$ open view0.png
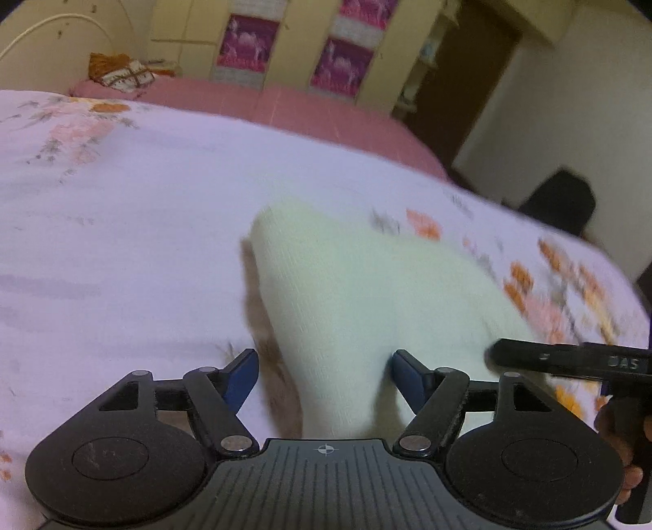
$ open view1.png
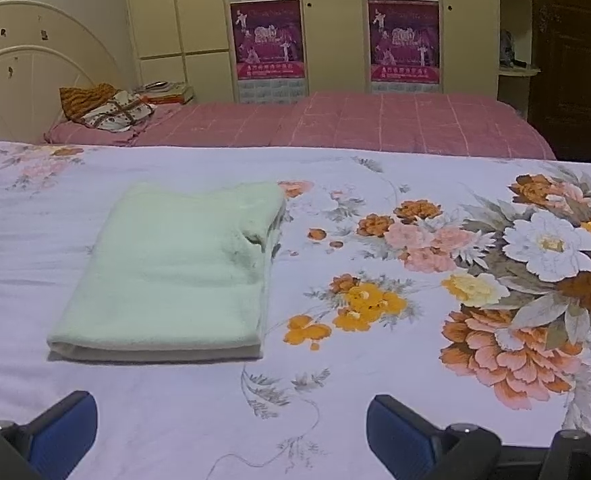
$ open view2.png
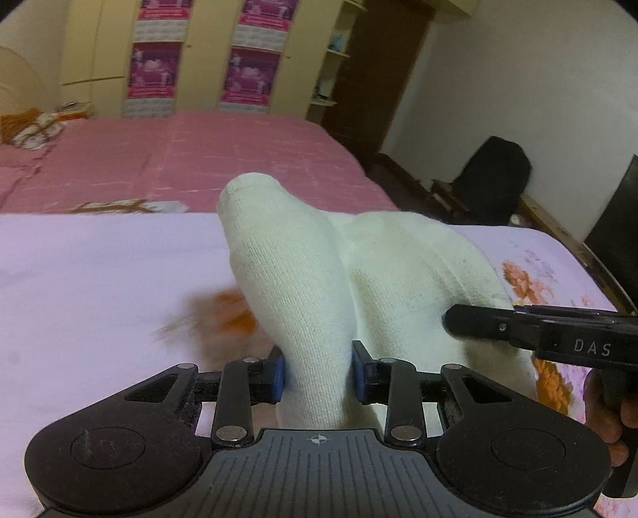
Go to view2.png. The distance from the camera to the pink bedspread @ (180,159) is thirty-eight inches.
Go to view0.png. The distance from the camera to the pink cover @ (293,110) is forty-nine inches.
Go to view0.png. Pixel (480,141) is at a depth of one hundred eight inches.
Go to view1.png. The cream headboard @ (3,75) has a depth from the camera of fifty-nine inches.
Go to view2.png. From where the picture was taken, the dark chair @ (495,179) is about seventy-three inches away.
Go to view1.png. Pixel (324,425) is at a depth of thirteen inches.
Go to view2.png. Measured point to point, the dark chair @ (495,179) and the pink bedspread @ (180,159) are eighty inches apart.
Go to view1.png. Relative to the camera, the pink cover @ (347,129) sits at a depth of sixty-six inches.
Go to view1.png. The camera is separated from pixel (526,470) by three inches.
